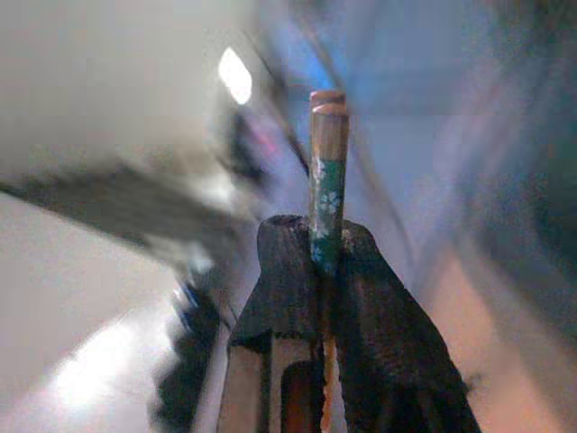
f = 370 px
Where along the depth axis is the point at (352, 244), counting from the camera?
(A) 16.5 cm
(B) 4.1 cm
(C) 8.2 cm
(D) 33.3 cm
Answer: (C) 8.2 cm
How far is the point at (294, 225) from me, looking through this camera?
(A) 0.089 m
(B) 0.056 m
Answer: (A) 0.089 m
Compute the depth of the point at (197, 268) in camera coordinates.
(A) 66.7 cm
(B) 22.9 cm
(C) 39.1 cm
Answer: (A) 66.7 cm
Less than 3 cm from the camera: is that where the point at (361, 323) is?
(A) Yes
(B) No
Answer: (B) No
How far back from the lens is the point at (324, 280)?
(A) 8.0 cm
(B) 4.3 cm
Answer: (A) 8.0 cm
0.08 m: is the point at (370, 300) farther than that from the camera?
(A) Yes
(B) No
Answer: (B) No
